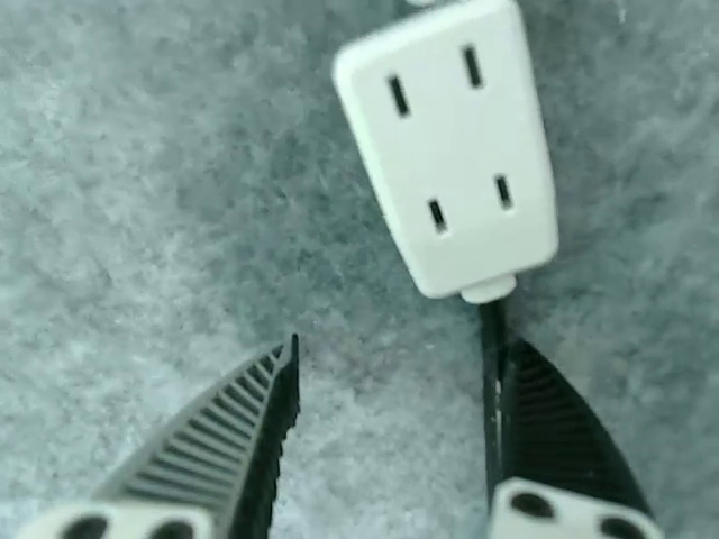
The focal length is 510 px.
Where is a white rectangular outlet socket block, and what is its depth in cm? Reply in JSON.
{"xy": [438, 92], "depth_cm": 8.2}
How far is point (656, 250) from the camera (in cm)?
11.3
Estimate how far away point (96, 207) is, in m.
0.111
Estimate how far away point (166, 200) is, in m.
0.111
